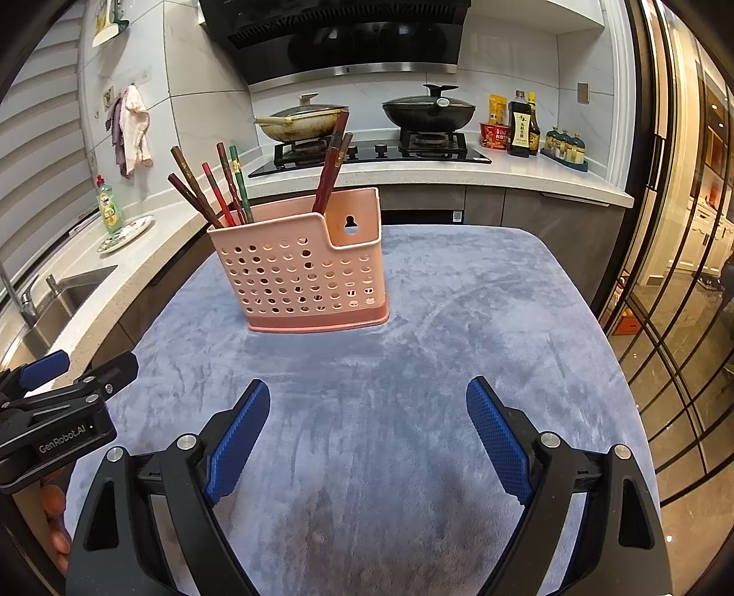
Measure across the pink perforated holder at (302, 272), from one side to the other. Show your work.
True size ≈ 15.9 cm
Opposite edges: (291, 198), (306, 332)
Size in the image = √((306 − 291)² + (332 − 198)²) = 135 px
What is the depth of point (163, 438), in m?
0.23
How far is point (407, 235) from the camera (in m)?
0.50
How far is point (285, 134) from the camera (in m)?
0.76
